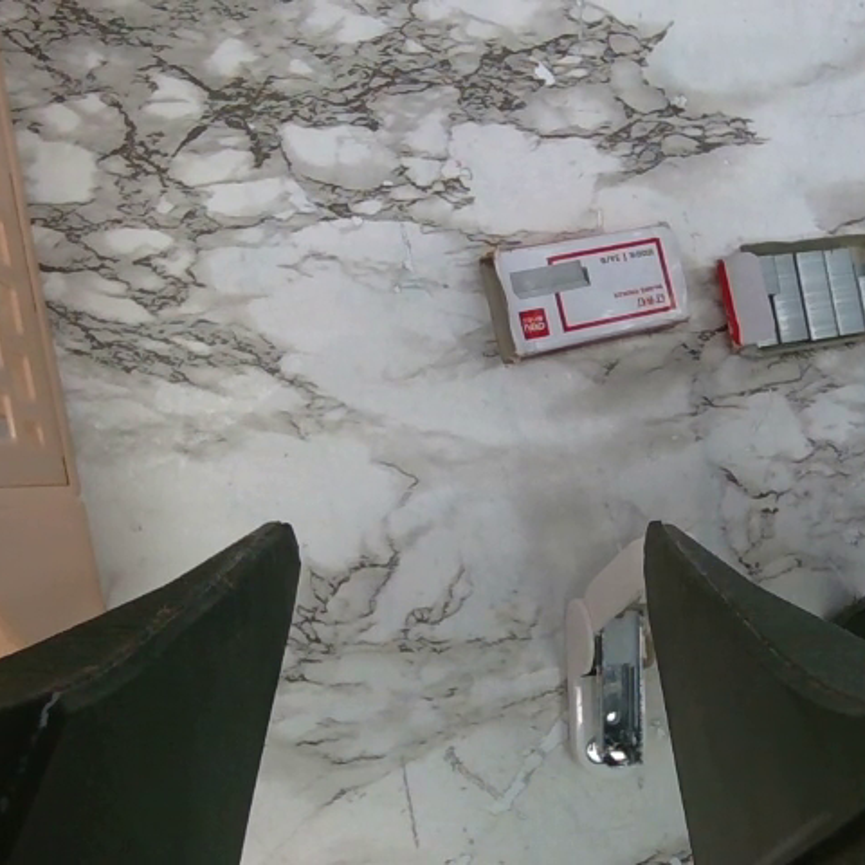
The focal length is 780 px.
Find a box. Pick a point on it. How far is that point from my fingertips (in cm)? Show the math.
Where the fingertips would meet: pixel (468, 540), depth ≈ 14.9 cm
Box: pixel (586, 289), depth ≈ 27.5 cm
Ahead = object depth - fingertip depth = 27.5 - 14.9 = 12.6 cm
Right of the fingertips ≈ 3.5 cm
Down from the fingertips ≈ -7.3 cm
Total distance = √(ahead² + right² + down²) = √(12.6² + 3.5² + (-7.3)²) = 15.0 cm
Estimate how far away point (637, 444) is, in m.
0.294
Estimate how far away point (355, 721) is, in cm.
26.7
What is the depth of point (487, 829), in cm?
27.6
